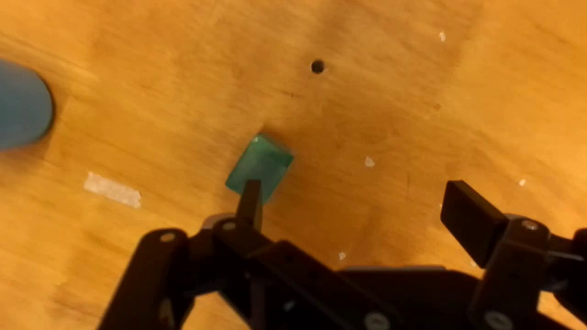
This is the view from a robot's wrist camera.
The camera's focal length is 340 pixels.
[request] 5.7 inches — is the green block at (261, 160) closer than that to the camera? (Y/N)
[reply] N
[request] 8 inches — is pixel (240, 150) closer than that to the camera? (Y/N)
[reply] N
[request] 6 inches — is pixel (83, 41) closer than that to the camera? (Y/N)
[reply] N
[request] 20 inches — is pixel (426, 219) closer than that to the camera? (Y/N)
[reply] Y
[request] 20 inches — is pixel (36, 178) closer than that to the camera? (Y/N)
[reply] Y
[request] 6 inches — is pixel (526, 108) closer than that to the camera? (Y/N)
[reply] N
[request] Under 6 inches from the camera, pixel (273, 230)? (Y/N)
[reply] N
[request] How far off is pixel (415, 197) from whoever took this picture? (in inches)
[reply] around 9.6 inches
